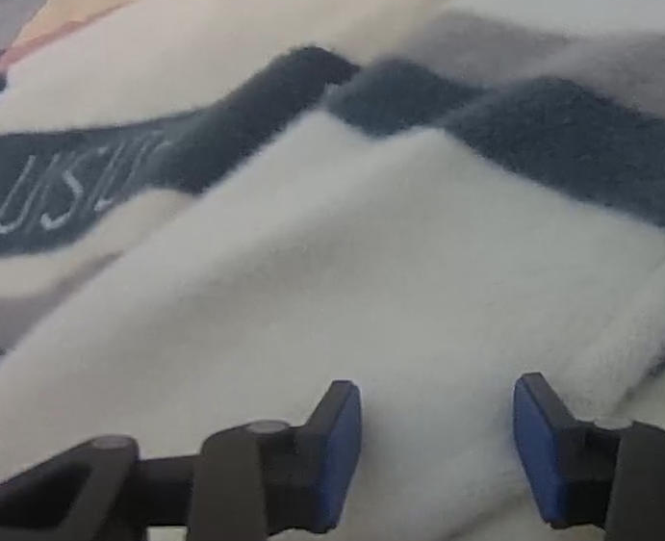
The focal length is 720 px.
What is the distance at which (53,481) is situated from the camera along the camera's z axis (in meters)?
0.085

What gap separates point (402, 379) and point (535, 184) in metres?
0.067

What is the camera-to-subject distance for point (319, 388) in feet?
0.573

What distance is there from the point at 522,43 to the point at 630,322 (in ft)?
0.403

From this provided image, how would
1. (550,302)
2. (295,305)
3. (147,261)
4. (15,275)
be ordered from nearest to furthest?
(550,302)
(295,305)
(147,261)
(15,275)

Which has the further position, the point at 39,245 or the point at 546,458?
the point at 39,245

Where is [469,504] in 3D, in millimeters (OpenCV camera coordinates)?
(28, 51, 146)

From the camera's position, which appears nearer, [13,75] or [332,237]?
[332,237]

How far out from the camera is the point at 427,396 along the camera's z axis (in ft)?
0.527

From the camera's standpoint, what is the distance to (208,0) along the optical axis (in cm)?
43.3

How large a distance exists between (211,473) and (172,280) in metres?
0.132

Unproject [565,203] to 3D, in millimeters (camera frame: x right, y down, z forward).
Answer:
(61, -18, 181)

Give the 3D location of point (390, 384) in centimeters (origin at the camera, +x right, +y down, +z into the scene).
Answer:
(1.3, 2.7, 16.6)

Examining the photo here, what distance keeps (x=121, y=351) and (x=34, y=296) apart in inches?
3.87

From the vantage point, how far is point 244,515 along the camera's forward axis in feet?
0.249

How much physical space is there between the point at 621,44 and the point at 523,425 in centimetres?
14.2

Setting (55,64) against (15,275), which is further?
(55,64)

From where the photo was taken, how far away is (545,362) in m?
0.154

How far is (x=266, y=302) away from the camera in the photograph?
19.9 centimetres

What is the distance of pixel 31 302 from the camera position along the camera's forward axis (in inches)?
10.94

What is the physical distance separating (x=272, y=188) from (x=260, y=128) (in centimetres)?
5.9

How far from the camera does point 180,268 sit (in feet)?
0.705

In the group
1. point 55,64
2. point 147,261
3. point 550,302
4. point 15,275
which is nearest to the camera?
point 550,302
